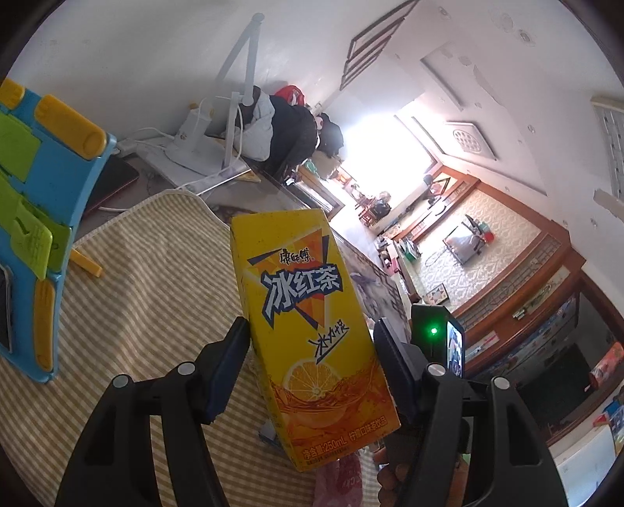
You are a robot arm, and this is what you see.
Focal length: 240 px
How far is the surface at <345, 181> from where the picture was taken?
5276 mm
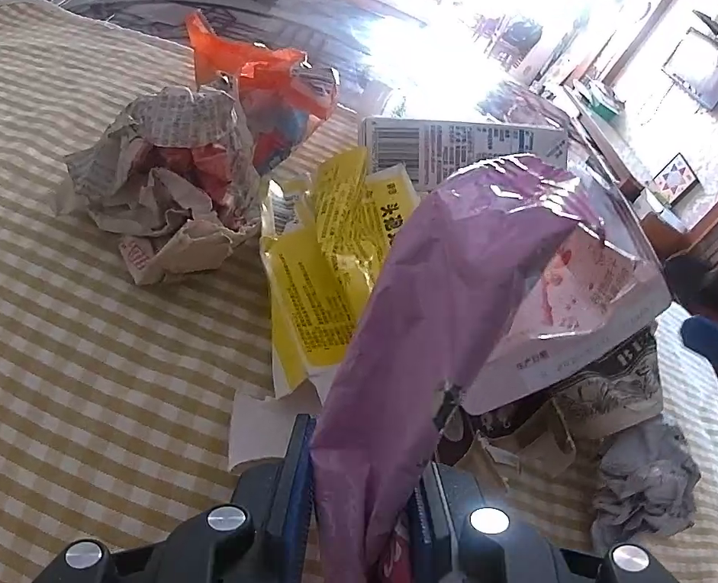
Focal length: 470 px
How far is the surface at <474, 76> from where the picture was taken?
594 mm
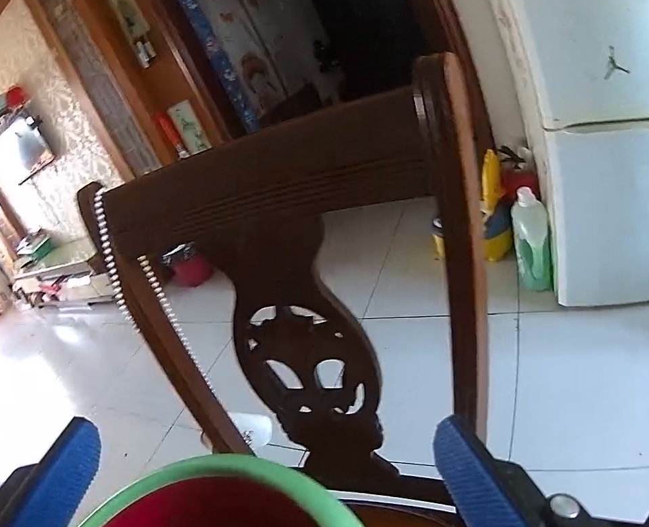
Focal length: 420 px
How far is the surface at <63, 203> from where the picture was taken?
2726 mm
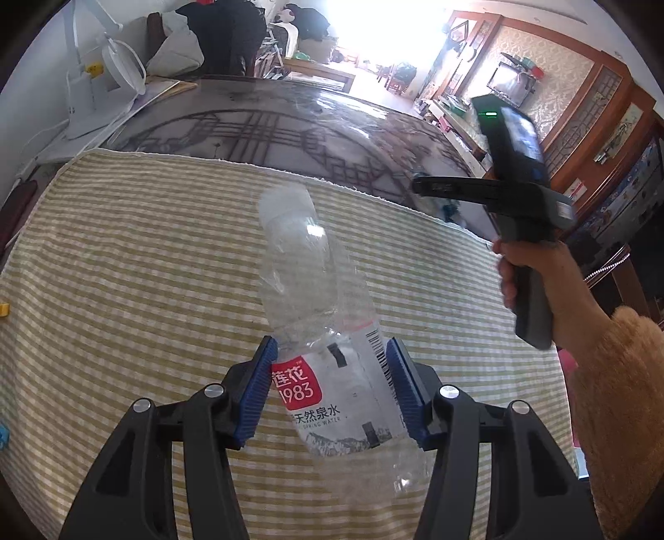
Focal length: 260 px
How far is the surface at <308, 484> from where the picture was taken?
124 mm
